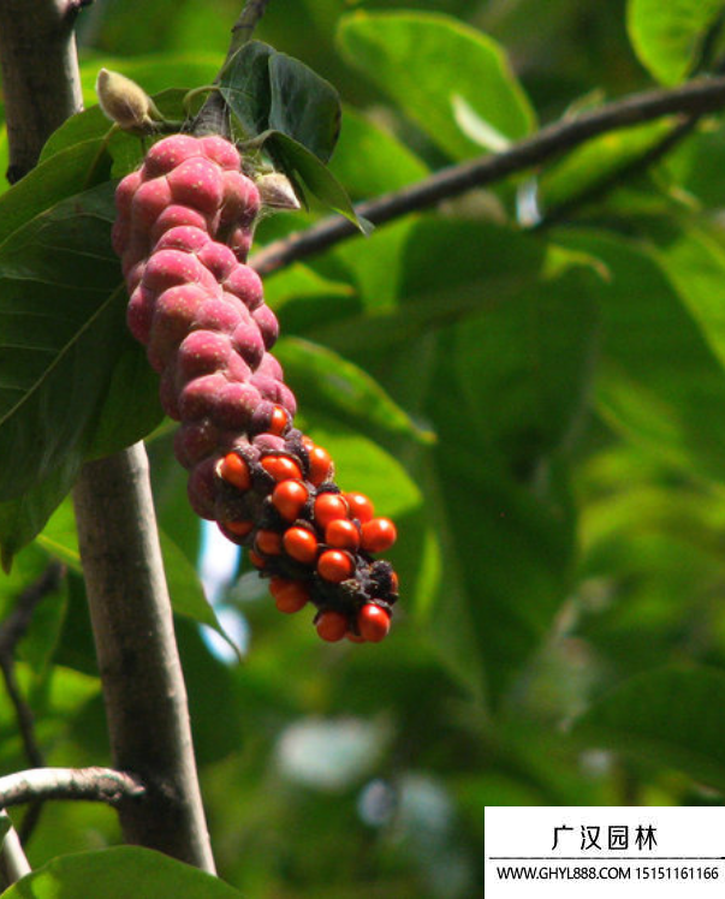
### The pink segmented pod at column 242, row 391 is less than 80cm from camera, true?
yes

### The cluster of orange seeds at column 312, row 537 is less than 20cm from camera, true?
no

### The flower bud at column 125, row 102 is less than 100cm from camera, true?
yes

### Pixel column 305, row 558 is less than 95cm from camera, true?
yes

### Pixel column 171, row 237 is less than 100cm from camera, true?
yes

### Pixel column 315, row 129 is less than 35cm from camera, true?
no

